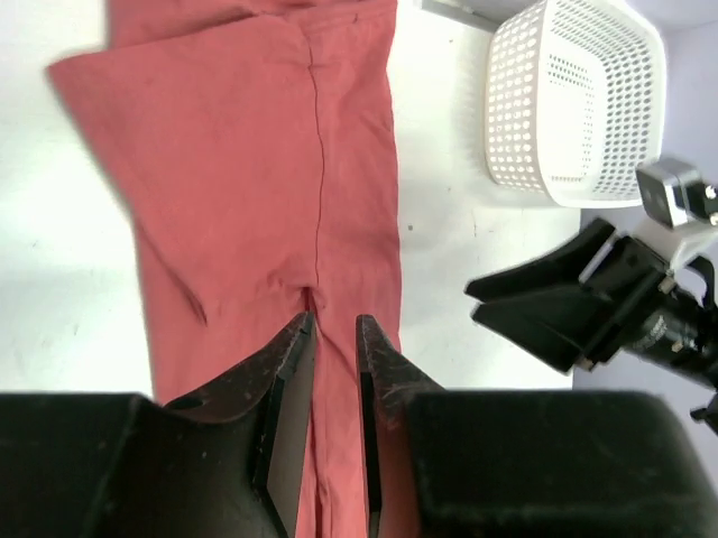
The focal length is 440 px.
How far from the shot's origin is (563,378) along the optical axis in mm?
731

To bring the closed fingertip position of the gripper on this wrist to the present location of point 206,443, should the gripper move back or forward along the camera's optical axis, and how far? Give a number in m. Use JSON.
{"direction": "back", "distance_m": 0.103}

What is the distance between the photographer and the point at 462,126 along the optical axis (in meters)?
0.488

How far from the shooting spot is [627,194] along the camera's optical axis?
61.6cm

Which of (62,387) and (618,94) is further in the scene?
(618,94)

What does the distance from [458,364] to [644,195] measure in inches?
11.46

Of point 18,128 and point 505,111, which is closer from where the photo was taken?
point 18,128

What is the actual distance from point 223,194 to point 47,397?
0.976 feet

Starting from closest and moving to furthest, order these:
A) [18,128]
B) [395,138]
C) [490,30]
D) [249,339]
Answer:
[18,128] < [249,339] < [395,138] < [490,30]

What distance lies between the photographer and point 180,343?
31.8 cm

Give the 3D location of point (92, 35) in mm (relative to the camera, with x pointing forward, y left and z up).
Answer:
(265, 157, 145)

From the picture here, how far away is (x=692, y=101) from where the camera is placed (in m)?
0.615

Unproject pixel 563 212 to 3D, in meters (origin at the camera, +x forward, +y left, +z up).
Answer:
(0.653, -0.318, 0.091)

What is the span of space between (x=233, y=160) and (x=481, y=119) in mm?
315

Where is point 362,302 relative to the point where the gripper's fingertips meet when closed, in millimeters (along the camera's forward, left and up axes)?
(263, -17, -10)

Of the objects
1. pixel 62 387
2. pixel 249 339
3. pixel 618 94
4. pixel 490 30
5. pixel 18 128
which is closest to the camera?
pixel 18 128

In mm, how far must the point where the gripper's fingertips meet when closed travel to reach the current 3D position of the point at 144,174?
203

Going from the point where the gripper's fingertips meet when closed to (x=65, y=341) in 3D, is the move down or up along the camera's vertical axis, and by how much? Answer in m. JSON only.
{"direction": "down", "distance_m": 0.027}

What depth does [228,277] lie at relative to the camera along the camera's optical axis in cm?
32.9

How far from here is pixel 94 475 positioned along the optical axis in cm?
3.1

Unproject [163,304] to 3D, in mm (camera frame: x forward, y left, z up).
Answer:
(306, 130, -22)

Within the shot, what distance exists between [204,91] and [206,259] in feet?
0.380

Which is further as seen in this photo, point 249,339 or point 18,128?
point 249,339

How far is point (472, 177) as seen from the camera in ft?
1.677

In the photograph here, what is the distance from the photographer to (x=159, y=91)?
0.928ft

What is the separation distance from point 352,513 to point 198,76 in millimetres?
420

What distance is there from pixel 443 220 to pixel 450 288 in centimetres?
8.1
